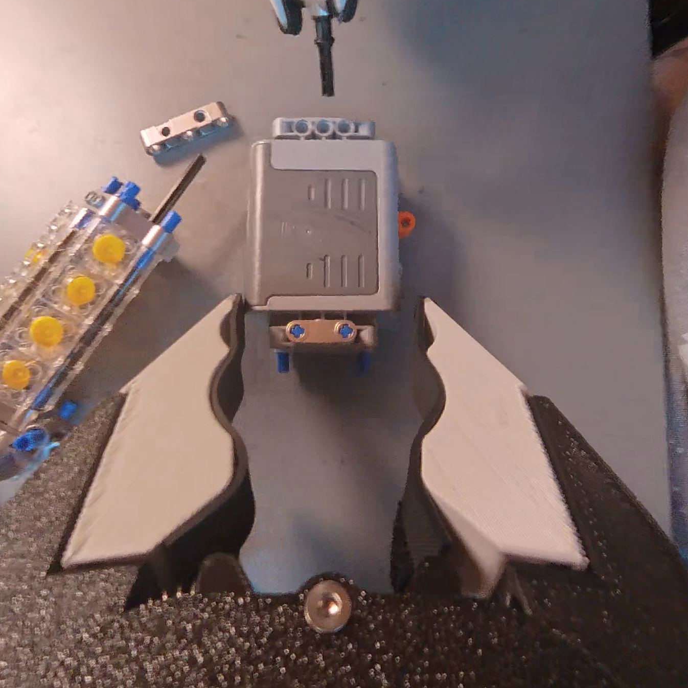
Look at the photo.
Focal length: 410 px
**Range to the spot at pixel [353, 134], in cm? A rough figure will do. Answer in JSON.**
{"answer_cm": 16}

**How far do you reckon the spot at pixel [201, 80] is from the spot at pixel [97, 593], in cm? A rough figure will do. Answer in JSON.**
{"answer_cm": 21}

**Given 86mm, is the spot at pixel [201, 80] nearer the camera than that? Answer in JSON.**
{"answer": false}

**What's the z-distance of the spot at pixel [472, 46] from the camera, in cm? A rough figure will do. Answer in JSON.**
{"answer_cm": 19}

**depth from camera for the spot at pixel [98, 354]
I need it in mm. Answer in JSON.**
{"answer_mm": 170}

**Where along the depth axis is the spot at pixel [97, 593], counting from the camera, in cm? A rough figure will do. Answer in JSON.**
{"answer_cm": 6}

